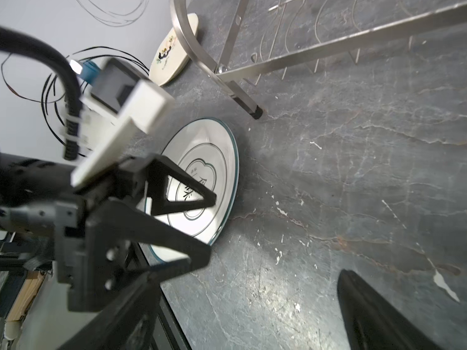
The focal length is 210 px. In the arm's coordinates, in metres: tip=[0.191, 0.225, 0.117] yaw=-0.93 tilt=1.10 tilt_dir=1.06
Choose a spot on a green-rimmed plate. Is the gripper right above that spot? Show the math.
Green-rimmed plate: at (211, 152)
Where the gripper would land: (327, 279)
Error right in the image ≈ -0.147 m
Error up in the image ≈ 0.164 m
Image right, in the arm's axes = (cos(yaw), sin(yaw)) = (cos(-0.93), sin(-0.93)) = (0.598, -0.802)
Image up, in the arm's axes = (-sin(yaw), cos(yaw)) = (0.802, 0.598)
Move = error right · image right + error up · image up = -0.147 · (0.598, -0.802) + 0.164 · (0.802, 0.598) = (0.044, 0.216) m
Target = tip + move = (0.191, 0.225) + (0.044, 0.216) = (0.235, 0.441) m
Length of the move = √(0.044² + 0.216²) = 0.220 m
Lined up (within 0.02 m)? 0.220 ≥ 0.02, so no
